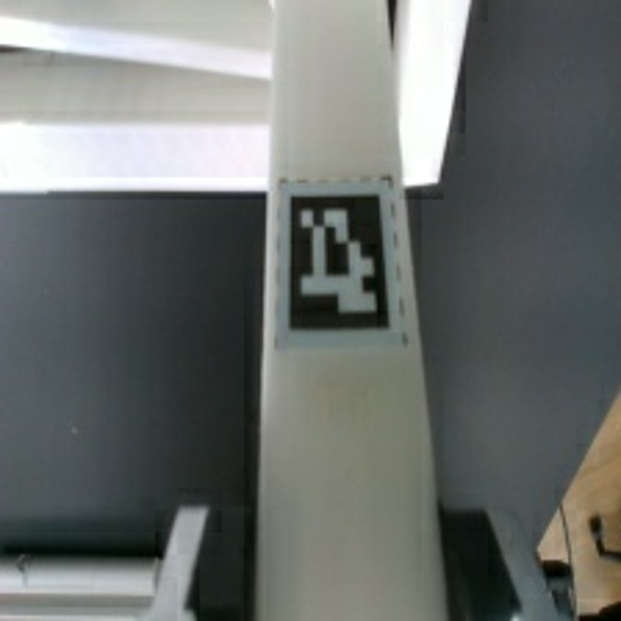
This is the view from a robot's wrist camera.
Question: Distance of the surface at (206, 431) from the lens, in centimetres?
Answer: 33.6

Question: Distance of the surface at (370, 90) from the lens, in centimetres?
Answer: 10.4

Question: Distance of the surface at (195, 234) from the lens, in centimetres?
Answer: 24.8

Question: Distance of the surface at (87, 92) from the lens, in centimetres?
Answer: 18.2

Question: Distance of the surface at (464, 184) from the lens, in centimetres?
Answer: 23.3

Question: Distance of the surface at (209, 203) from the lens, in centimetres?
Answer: 23.8

